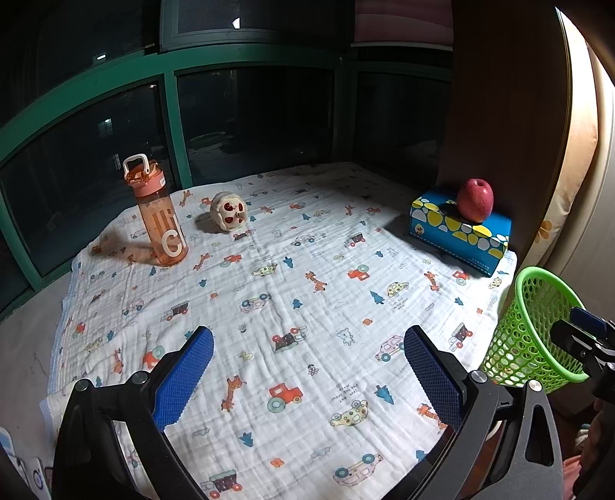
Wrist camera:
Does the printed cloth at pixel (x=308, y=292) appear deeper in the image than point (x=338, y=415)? Yes.
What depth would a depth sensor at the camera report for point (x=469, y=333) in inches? About 11.6 inches.
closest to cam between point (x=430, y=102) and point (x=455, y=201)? Point (x=455, y=201).
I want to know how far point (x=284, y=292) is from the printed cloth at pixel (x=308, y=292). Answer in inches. About 1.5 inches.
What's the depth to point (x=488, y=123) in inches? About 13.8 inches.
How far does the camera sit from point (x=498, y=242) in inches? About 13.1 inches.
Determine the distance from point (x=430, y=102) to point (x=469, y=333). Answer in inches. About 26.3 inches.
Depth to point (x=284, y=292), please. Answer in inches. About 15.2 inches.
